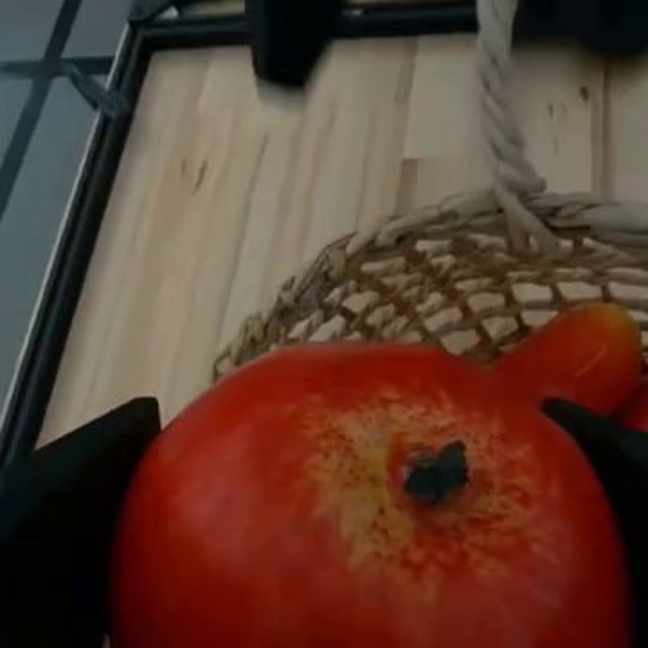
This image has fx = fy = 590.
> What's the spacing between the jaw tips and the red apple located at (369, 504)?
0.041 m
